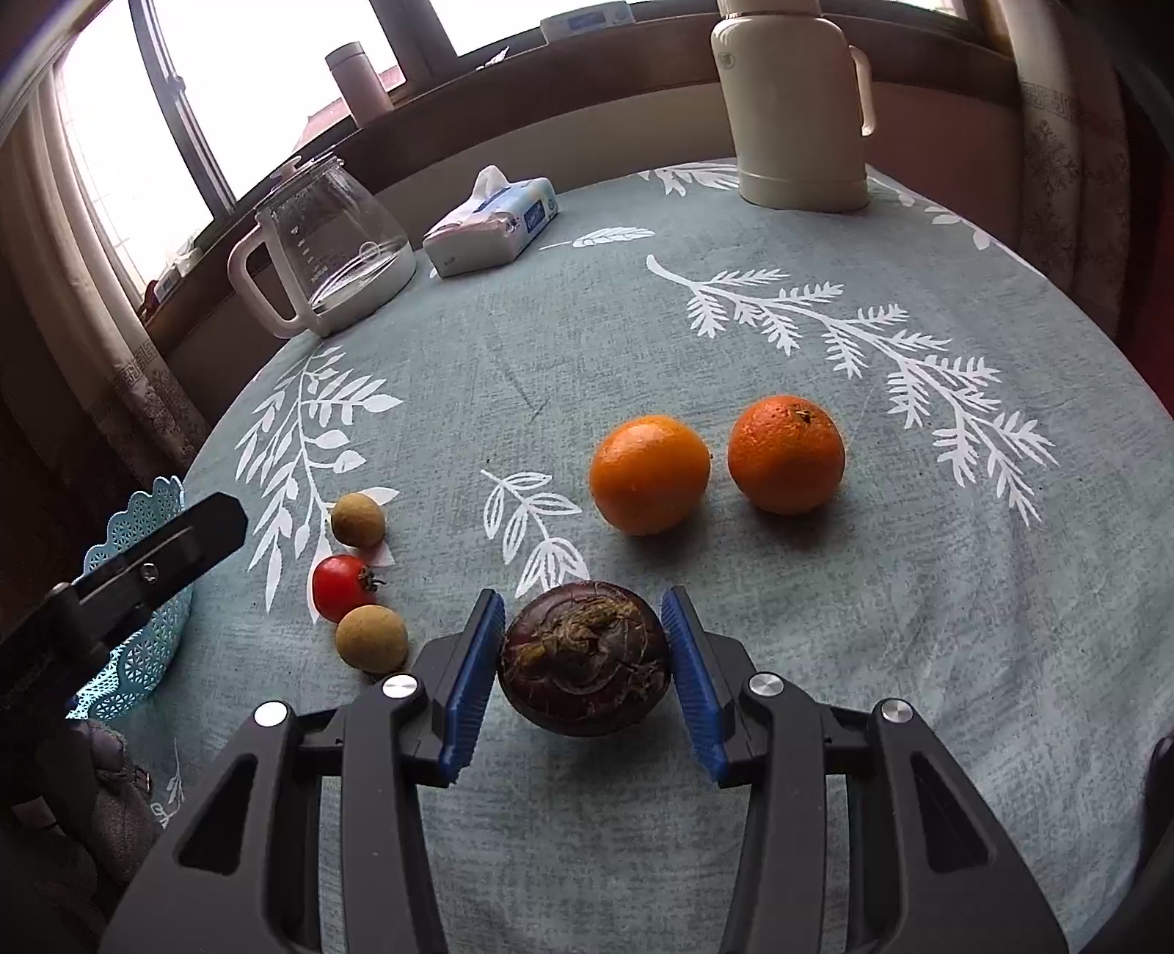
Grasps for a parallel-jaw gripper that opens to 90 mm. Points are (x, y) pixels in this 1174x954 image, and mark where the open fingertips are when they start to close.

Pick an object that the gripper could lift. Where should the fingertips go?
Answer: [[324, 528], [419, 525]]

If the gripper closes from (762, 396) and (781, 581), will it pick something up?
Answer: Yes

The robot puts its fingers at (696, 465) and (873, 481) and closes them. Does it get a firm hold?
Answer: No

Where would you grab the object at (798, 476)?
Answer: [[706, 547], [850, 414]]

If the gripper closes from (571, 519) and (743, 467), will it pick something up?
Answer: No

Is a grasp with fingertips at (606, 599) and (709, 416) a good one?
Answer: Yes

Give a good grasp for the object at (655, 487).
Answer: [[603, 573], [697, 427]]

